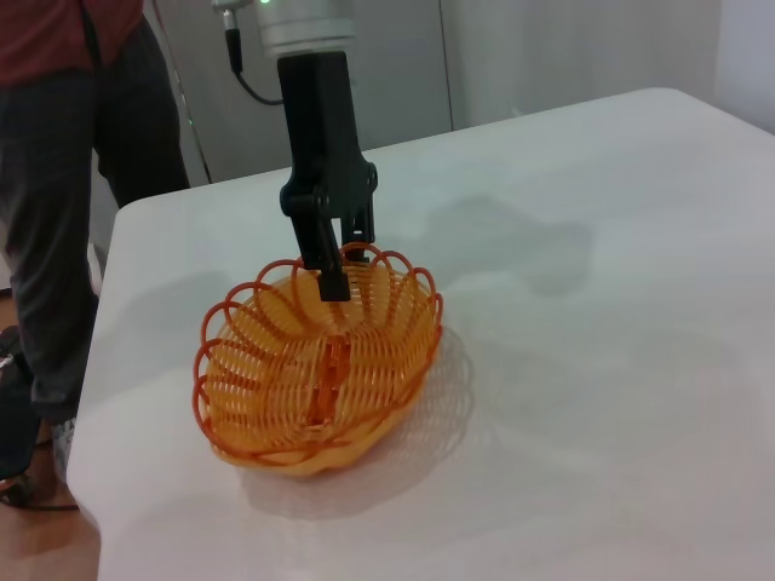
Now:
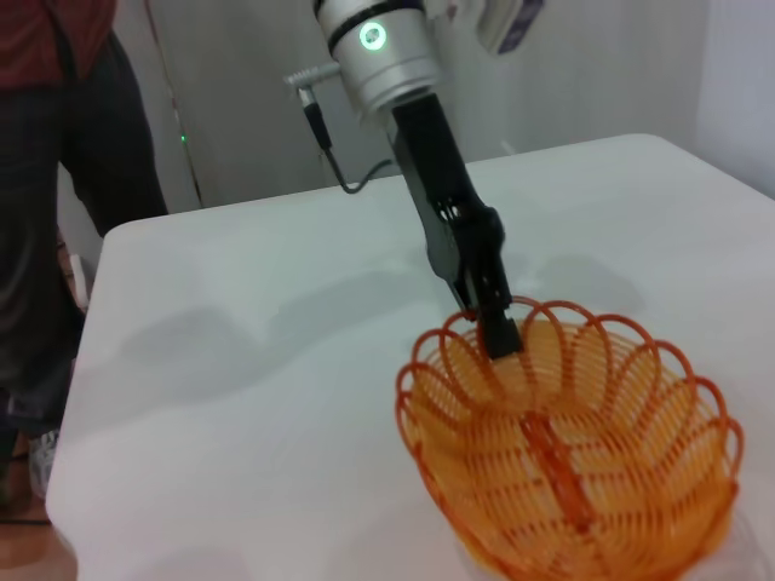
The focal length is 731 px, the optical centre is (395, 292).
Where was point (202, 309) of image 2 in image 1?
[215, 277]
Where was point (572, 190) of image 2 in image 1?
[589, 144]
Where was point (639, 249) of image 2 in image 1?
[662, 198]
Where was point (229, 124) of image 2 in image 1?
[236, 104]
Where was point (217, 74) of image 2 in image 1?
[221, 53]
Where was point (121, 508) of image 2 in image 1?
[141, 474]
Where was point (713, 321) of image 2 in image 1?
[742, 265]
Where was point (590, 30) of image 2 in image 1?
out of view
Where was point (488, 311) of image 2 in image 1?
moved
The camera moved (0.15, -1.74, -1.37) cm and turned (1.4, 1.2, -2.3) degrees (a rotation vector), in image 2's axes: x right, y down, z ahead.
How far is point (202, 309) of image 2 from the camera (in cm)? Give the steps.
Same point in image 1: (215, 277)
Lens distortion: small
Without the rotation = (215, 277) rotated by (-1.4, -1.2, 2.3) degrees = (199, 287)
Disparity in y = 287 - 309 = -22 px
Pixels from centre = 287 - 292 = -5 px
Depth = (focal length * move down - pixels from centre * move ahead) / disparity = (731 * (-1.74) - (-5) * (-1.37)) / (-22) = (-1271.94 - 6.85) / (-22) = -1278.79 / (-22) = 58.1 cm
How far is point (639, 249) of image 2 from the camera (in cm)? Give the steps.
Same point in image 1: (662, 198)
Lens distortion: small
Without the rotation = (662, 198) rotated by (-1.4, -1.2, 2.3) degrees = (647, 227)
Disparity in y = 227 - 249 = -22 px
Pixels from centre = 227 - 292 = -65 px
Depth = (focal length * move down - pixels from centre * move ahead) / disparity = (731 * (-1.74) - (-65) * (-1.37)) / (-22) = (-1271.94 - 89.05) / (-22) = -1360.99 / (-22) = 61.9 cm
